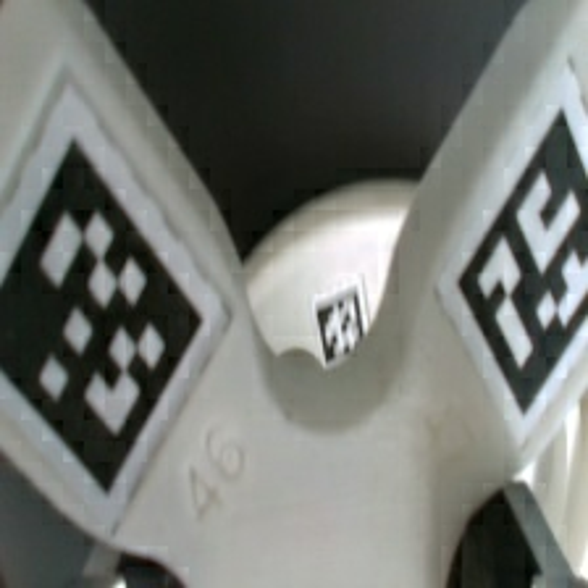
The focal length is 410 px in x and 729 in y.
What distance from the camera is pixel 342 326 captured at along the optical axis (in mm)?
193

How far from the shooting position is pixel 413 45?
0.537ft

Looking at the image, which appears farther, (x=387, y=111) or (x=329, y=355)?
(x=329, y=355)

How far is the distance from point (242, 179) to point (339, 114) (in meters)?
0.044

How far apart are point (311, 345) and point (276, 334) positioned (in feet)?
0.054

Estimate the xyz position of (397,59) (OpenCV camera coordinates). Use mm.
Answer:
(39, -51, 165)

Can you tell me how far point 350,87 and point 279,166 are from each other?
0.034m

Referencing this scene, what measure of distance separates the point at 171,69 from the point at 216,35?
20 mm

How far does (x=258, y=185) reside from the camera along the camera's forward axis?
177mm

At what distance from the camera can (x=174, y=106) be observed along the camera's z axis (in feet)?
0.550

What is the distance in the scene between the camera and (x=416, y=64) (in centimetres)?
16.5

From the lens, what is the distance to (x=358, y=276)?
7.32 inches

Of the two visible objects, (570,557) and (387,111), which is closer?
(387,111)

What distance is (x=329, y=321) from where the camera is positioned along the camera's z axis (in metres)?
0.193

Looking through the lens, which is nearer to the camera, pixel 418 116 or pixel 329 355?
pixel 418 116

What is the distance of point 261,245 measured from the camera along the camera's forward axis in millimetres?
182

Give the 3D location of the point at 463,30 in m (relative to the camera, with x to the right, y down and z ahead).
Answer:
(0.064, -0.057, 0.162)

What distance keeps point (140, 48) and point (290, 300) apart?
0.277 ft

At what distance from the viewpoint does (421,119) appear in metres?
0.171

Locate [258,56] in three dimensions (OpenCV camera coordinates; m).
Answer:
(-0.016, -0.052, 0.163)
